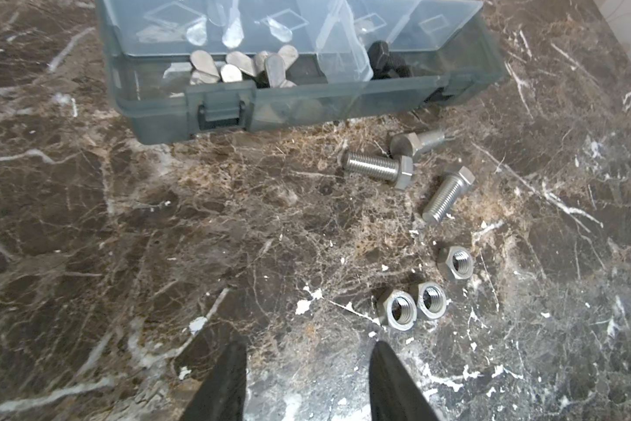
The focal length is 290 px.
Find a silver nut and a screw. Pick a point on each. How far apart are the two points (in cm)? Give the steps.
Silver nut: at (456, 262), depth ≈ 23.6 cm
Screw: at (459, 178), depth ≈ 23.8 cm
Gap across the image ≈ 6.3 cm
Depth gap = 23.8 - 23.6 = 0.2 cm
Total distance = √(gap across the image² + depth gap²) = √(6.3² + 0.2²) = 6.3 cm
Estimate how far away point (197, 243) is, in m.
0.180
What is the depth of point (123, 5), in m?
0.163
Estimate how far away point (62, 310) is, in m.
0.151
